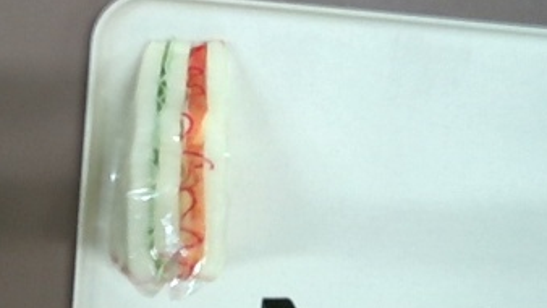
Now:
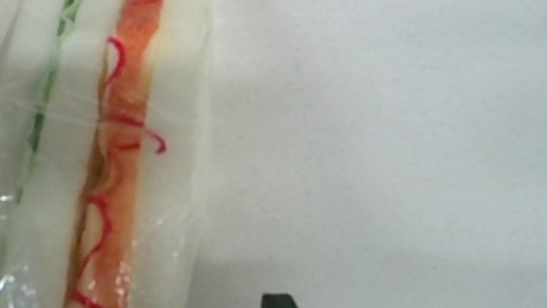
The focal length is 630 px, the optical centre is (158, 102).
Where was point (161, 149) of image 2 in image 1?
[212, 167]
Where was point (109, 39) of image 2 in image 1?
[183, 113]
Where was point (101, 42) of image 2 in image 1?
[178, 115]
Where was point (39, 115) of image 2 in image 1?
[156, 151]
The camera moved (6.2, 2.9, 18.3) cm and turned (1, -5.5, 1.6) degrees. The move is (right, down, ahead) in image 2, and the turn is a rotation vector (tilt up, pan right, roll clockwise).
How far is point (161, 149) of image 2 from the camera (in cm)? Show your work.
Same point in image 1: (212, 167)
Lens distortion: small
Without the rotation = (212, 167) rotated by (-1, 5.5, -1.6) degrees = (276, 177)
Parallax in x = 276 - 161 = 115 px
Pixels from centre = 276 - 158 = 118 px
Depth = (focal length × move right - pixels from centre × move ahead) / parallax = (630 × 6.2 - 118 × 18.3) / 115 = (3906 - 2159.4) / 115 = 1746.6 / 115 = 15.2 cm
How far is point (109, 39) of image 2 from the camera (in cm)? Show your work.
Same point in image 1: (183, 113)
Lens distortion: small
Without the rotation = (183, 113) rotated by (-1, 5.5, -1.6) degrees = (244, 123)
Parallax in x = 244 - 109 = 135 px
Pixels from centre = 244 - 158 = 86 px
Depth = (focal length × move right - pixels from centre × move ahead) / parallax = (630 × 6.2 - 86 × 18.3) / 135 = (3906 - 1573.8) / 135 = 2332.2 / 135 = 17.3 cm
